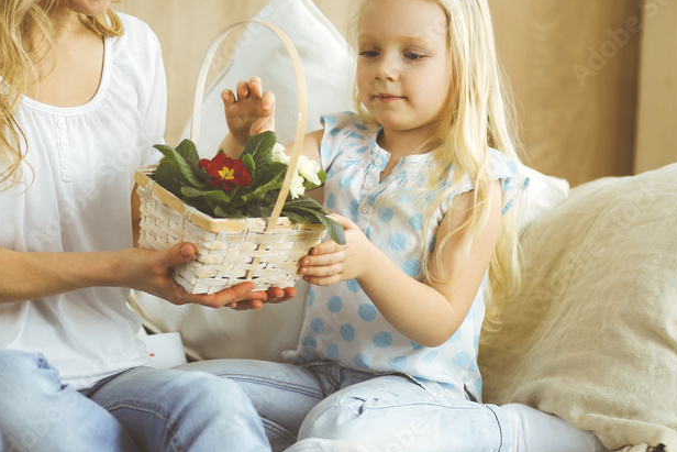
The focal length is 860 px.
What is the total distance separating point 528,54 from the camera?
2.34 metres

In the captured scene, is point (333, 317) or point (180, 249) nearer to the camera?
point (180, 249)

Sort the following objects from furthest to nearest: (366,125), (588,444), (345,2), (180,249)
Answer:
1. (345,2)
2. (366,125)
3. (588,444)
4. (180,249)

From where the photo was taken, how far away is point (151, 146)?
1195 millimetres

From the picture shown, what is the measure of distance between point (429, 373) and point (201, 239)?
0.44 metres

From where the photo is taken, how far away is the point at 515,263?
4.16 ft

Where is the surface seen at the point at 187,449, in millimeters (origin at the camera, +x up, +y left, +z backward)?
(-228, 154, -875)

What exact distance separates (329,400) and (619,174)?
1.63 metres

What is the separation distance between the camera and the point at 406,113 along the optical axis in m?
1.20

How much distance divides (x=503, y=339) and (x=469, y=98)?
0.38 metres

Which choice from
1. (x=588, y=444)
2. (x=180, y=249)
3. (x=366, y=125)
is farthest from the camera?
(x=366, y=125)

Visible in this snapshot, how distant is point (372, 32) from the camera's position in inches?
47.8

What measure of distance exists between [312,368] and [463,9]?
0.55 metres

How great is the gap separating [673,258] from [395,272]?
1.14 feet

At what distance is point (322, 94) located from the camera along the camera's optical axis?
4.86ft

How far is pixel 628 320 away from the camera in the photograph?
3.51 ft

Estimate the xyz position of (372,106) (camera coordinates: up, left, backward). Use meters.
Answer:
(0.17, -0.05, -1.22)

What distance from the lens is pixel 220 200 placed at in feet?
2.94

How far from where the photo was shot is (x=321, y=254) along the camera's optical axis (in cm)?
96

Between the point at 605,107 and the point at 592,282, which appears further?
the point at 605,107

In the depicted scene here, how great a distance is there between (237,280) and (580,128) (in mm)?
1705

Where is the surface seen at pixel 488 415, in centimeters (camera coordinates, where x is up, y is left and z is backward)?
(-24, -19, -107)

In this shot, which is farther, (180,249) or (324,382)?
(324,382)
